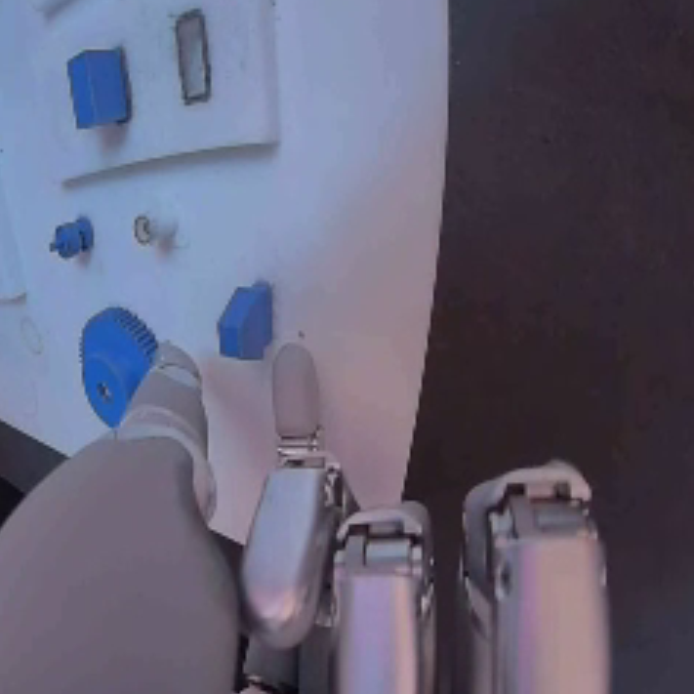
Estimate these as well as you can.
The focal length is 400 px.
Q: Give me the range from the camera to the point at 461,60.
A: 11 cm
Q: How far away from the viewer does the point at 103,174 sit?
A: 15 cm
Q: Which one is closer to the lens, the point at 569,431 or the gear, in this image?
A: the point at 569,431
